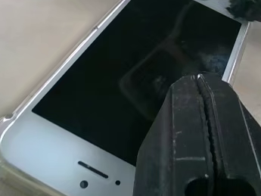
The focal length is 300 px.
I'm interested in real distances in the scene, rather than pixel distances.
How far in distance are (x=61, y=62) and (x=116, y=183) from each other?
0.05 metres

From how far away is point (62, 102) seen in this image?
10.1 cm

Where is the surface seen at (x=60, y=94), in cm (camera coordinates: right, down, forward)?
(-2.3, -0.1, 10.3)

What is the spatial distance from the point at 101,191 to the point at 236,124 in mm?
42

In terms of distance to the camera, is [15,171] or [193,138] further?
[15,171]

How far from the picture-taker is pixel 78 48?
116 millimetres

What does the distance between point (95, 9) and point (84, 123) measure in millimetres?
62

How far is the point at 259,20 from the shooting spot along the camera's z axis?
0.13m

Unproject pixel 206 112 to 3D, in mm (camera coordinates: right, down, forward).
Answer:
(18, 3, 71)

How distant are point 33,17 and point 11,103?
4.2cm

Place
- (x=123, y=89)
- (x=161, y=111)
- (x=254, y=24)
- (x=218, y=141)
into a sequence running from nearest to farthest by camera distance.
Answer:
(x=218, y=141) → (x=161, y=111) → (x=123, y=89) → (x=254, y=24)

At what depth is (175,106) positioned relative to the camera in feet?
0.25

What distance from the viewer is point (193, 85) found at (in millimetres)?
86

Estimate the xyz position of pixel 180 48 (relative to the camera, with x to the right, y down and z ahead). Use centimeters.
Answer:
(2.1, -2.1, 12.3)

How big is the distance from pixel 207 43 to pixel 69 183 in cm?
7.9

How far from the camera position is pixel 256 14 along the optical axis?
12.9 centimetres

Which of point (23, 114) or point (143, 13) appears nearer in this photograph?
point (23, 114)

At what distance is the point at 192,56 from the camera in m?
0.12

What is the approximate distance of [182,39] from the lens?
0.413ft

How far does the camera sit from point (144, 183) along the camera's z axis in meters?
0.06

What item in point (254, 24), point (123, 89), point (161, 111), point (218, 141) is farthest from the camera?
point (254, 24)
